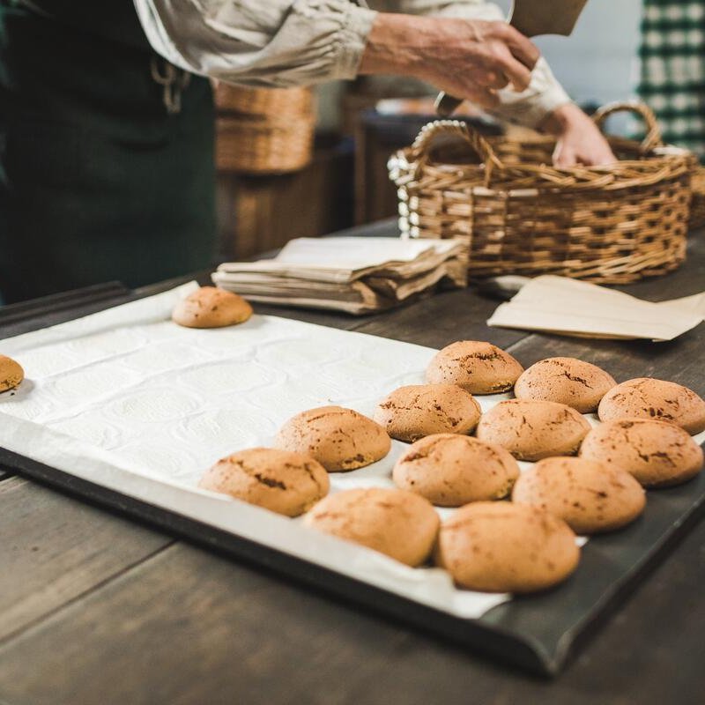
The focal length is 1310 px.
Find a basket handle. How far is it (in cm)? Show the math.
Location: (457, 132)
Edge pixels: (417, 135), (498, 157)
Span in the image = sqrt((498 - 417)**2 + (157 - 135)**2) = 84 px
Physical span ~ 9.7 cm
Depth = focal length * physical span / span in the image = 1310 * 9.7 / 84 = 151.3 cm
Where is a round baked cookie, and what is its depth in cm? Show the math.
Location: (507, 547)
Edge pixels: (436, 544), (579, 552)
Span in the image = sqrt((579 - 436)**2 + (552 - 544)**2) = 143 px
Physical span ~ 10.3 cm
Depth = focal length * physical span / span in the image = 1310 * 10.3 / 143 = 94.4 cm
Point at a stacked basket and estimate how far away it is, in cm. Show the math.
Location: (548, 204)
Edge pixels: (397, 185), (686, 217)
Span in the image = sqrt((686 - 397)**2 + (217 - 185)**2) = 291 px
Physical span ~ 33.5 cm
Depth = focal length * physical span / span in the image = 1310 * 33.5 / 291 = 150.8 cm
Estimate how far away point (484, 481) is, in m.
1.025
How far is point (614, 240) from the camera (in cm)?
150.7
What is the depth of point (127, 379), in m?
1.255
